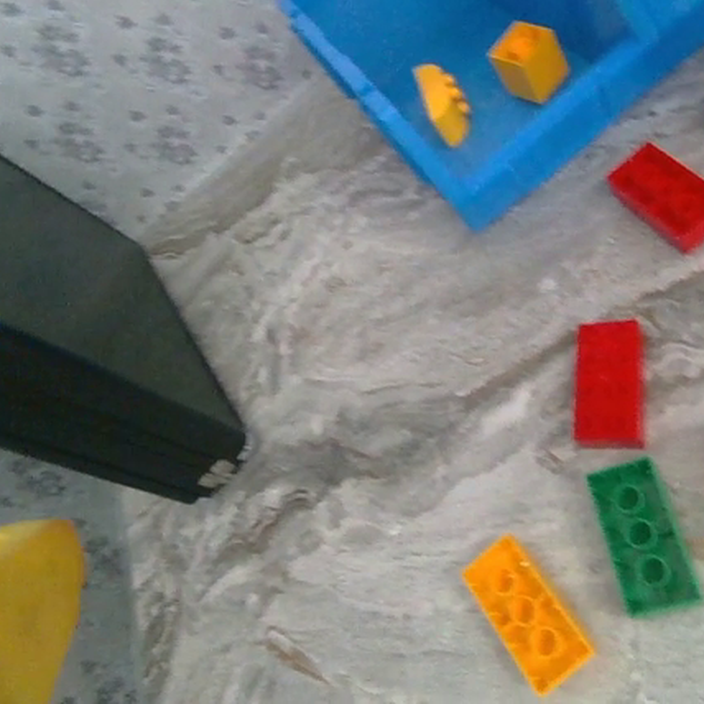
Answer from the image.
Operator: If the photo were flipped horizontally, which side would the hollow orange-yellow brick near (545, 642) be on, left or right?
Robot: Left.
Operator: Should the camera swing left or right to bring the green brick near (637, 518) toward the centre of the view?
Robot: Right.
